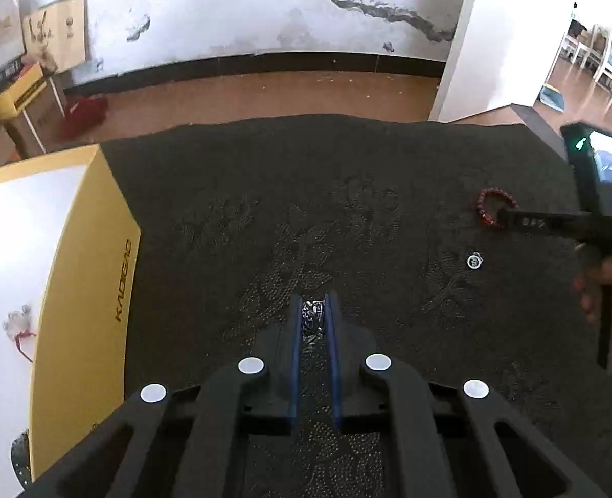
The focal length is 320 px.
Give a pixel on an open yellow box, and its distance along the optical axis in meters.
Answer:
[88,282], 0.171 meters

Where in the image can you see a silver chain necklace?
(313, 311)

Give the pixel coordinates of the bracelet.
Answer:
(492, 208)

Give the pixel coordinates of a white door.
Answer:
(476,6)

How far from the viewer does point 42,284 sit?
140 millimetres

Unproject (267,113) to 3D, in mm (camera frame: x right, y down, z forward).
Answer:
(-155, -539, 1166)

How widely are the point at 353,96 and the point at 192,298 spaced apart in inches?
51.07

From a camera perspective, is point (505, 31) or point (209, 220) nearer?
point (209, 220)

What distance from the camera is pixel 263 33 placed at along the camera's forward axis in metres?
1.20

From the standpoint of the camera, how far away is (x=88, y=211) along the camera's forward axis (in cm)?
17.6

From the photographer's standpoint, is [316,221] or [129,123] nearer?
[316,221]

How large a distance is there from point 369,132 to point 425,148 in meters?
0.08

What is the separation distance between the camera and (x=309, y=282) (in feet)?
0.86

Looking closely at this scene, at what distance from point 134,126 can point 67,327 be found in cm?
125.8

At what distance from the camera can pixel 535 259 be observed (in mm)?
286

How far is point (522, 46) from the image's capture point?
1.02m

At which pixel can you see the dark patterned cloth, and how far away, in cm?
(308, 211), 30.5 cm

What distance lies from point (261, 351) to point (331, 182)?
0.26m

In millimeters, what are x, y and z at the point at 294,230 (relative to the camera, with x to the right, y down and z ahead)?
(-11, -18, 292)

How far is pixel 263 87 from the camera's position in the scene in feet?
4.22

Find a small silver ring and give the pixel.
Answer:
[475, 260]

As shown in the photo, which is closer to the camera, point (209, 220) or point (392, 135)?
point (209, 220)

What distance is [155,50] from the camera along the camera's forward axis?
114.8 centimetres
